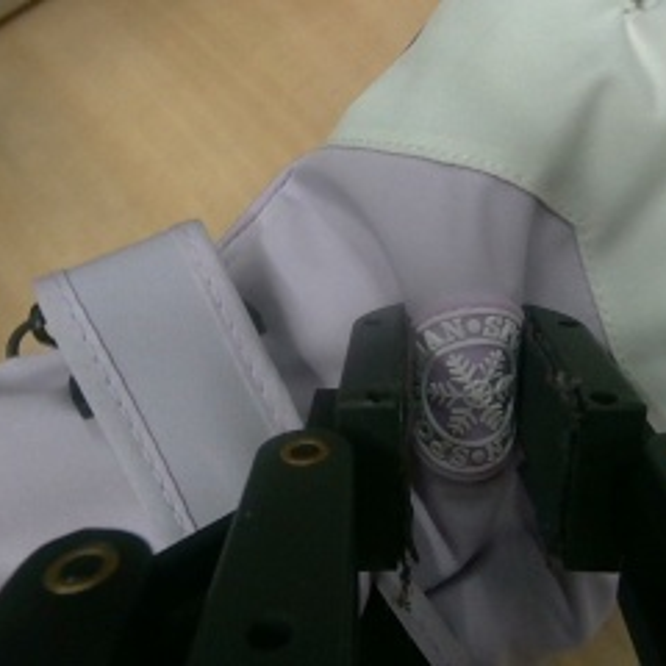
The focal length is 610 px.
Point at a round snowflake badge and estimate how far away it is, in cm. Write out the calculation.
Location: (467, 339)
Edge pixels: (464, 478), (469, 309)
Size in pixels = sqrt((469 - 464)^2 + (478 - 309)^2) = 169 px
True size: about 2.8 cm
Distance = focal length * true size / size in pixels = 610 * 2.8 / 169 = 10.1 cm
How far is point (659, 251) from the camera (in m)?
0.149
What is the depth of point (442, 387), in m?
0.099
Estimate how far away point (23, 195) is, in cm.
18.0
